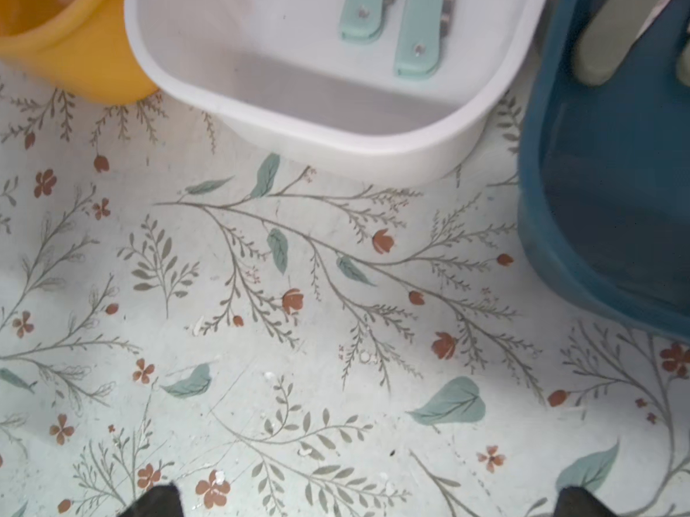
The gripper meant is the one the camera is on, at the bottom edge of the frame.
The blue bin seen at (532, 218) lies roughly 3.5 inches from the fingertips.
